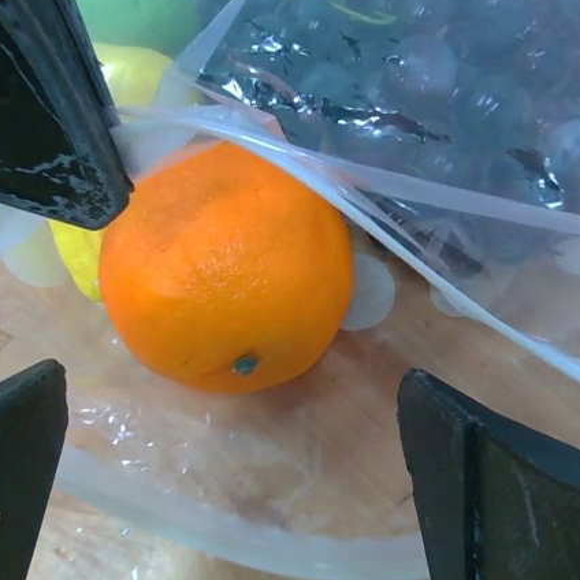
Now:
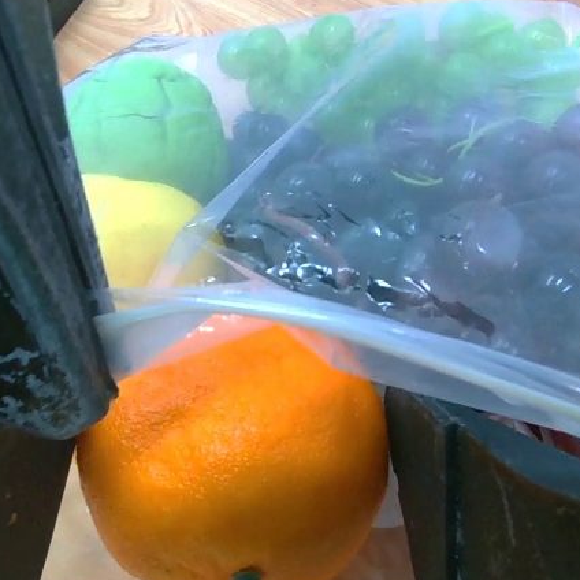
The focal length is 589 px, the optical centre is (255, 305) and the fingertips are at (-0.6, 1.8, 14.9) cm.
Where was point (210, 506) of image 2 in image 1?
[213, 308]
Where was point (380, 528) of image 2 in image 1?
[352, 330]
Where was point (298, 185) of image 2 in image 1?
[263, 35]
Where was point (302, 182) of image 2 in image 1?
[267, 32]
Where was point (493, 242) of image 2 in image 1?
[432, 73]
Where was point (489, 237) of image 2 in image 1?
[428, 68]
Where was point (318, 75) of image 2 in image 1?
out of view
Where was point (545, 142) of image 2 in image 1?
out of view
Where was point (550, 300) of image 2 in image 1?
[481, 117]
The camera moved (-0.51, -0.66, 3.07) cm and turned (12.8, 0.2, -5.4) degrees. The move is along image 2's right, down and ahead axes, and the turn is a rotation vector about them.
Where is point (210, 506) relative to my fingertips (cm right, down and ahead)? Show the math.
Match in image 1: (213, 308)
Lens distortion: small
Corrected for the turn = (213, 308) rotated by (-12.8, -0.2, 5.4) degrees = (203, 438)
Disparity in y = 438 - 506 = -68 px
Pixels from centre = 438 - 305 = 133 px
Depth = (focal length * move down - pixels from centre * move ahead) / disparity = (589 * (-0.66) - 133 * 3.07) / (-68) = (-388.74 - 408.31) / (-68) = -797.05 / (-68) = 11.7 cm
Right of the camera = (x - centre x) * depth / focal length = (210 - 255) * 11.7 / 589 = -0.9 cm
Down from the camera = (y - centre y) * depth / focal length = (506 - 305) * 11.7 / 589 = 4.0 cm
From the fingertips = (right, down, depth) - fingertips = (-0.9, 4.0, 11.7) - (-0.6, 1.8, 14.9) = (-0.3, 2.2, -3.2) cm
Between the fingers? maybe
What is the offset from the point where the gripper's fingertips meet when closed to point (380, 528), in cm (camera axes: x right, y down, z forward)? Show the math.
Match in image 1: (352, 330)
Lens distortion: small
Corrected for the turn = (352, 330) rotated by (-12.8, -0.2, 5.4) degrees = (344, 475)
Disparity in y = 475 - 528 = -53 px
Pixels from centre = 475 - 305 = 170 px
Depth = (focal length * move down - pixels from centre * move ahead) / disparity = (589 * (-0.66) - 170 * 3.07) / (-53) = (-388.74 - 521.9) / (-53) = -910.64 / (-53) = 17.2 cm
Right of the camera = (x - centre x) * depth / focal length = (380 - 255) * 17.2 / 589 = 3.7 cm
Down from the camera = (y - centre y) * depth / focal length = (528 - 305) * 17.2 / 589 = 6.5 cm
From the fingertips = (right, down, depth) - fingertips = (3.7, 6.5, 17.2) - (-0.6, 1.8, 14.9) = (4.3, 4.7, 2.3) cm
Between the fingers? no
